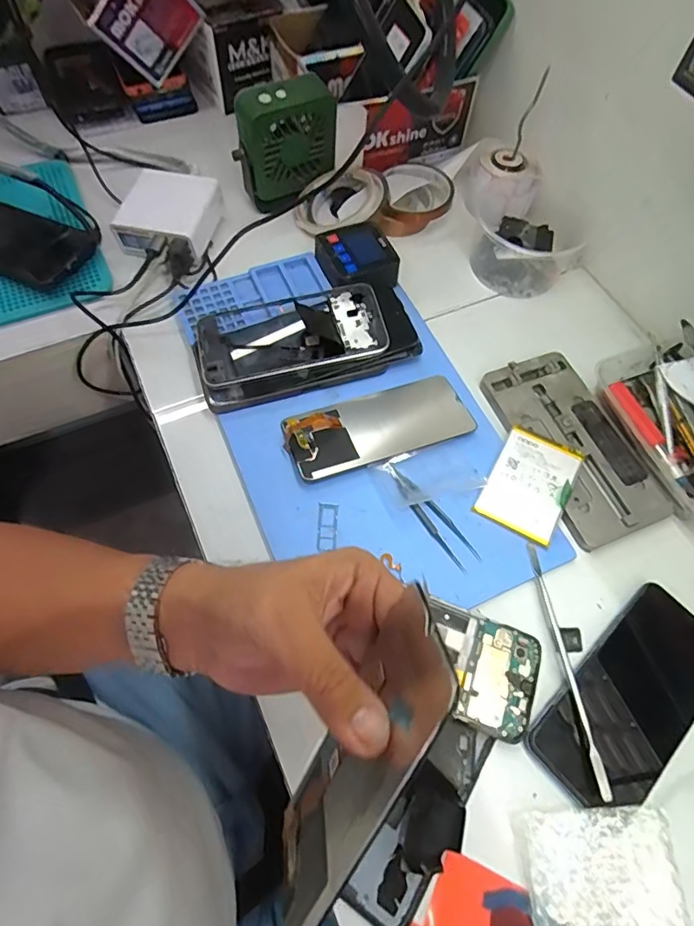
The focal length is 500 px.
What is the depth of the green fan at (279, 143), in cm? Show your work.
Endpoints: (268, 82), (268, 212)
Physical size ≈ 13.7 cm
Size in the image = 212 - 82 = 130 px
Depth = focal length × physical size / size in the image = 500 × 13.7 / 130 = 52.7 cm
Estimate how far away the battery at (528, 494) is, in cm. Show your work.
Endpoints: (551, 441), (508, 529)
Physical size ≈ 8.1 cm
Size in the image = √((551 - 508)² + (529 - 441)²) = 98 px
Depth = focal length × physical size / size in the image = 500 × 8.1 / 98 = 41.3 cm
